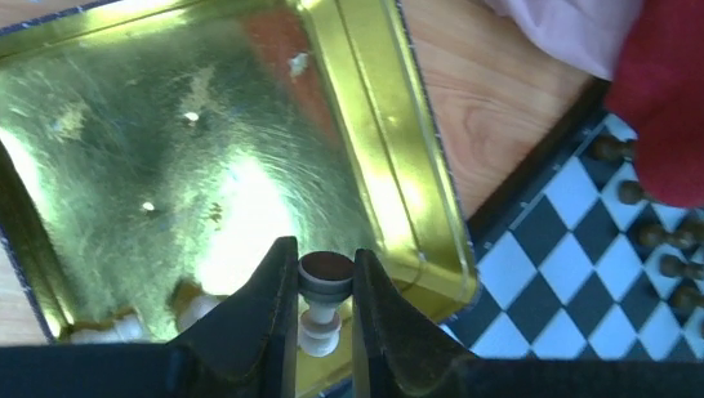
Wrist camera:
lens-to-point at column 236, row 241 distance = 25.8 cm
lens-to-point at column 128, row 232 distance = 23.7 cm
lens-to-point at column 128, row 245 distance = 23.7 cm
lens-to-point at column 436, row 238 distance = 27.2 cm
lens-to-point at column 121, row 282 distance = 23.7 cm
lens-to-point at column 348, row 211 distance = 28.3 cm
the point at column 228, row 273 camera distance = 25.8 cm
